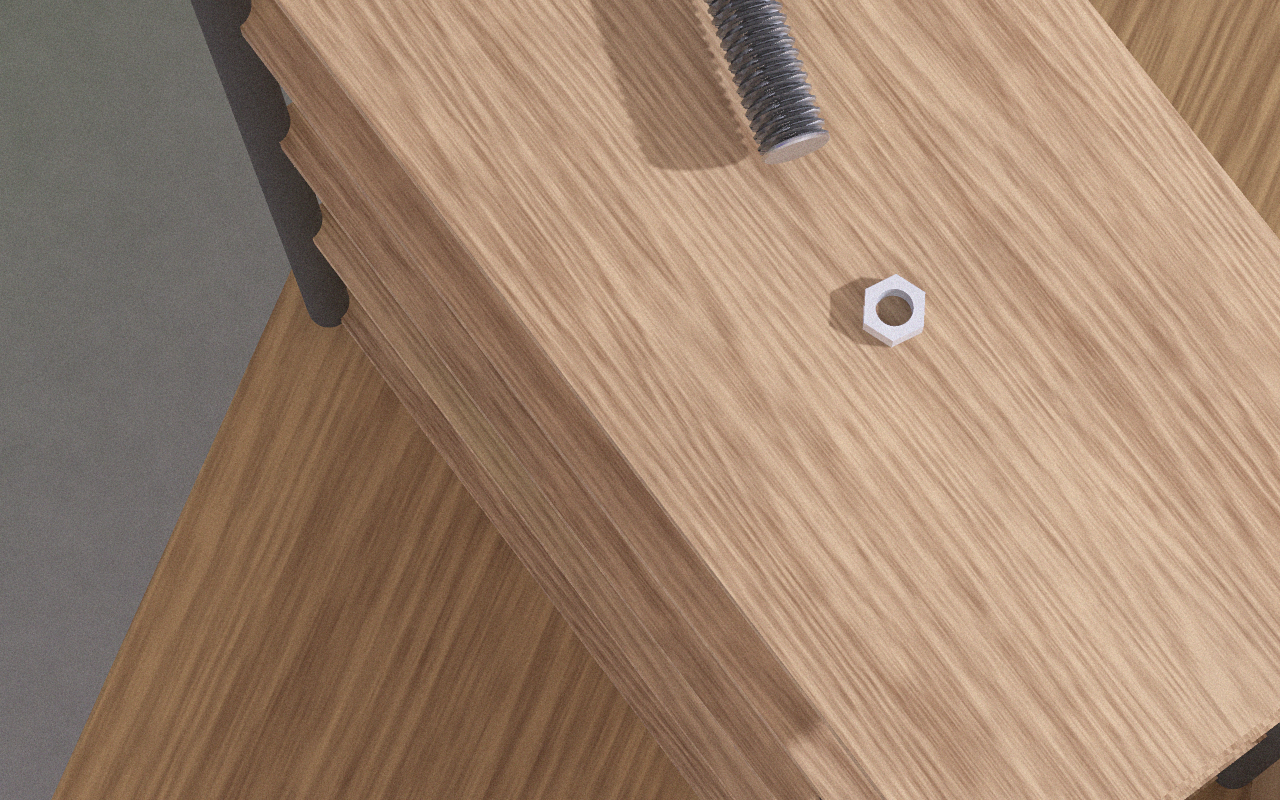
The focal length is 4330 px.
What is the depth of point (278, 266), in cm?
259.6
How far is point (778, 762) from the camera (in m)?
1.43
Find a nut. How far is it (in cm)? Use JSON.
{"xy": [899, 290], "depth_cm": 116.2}
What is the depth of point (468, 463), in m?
1.74
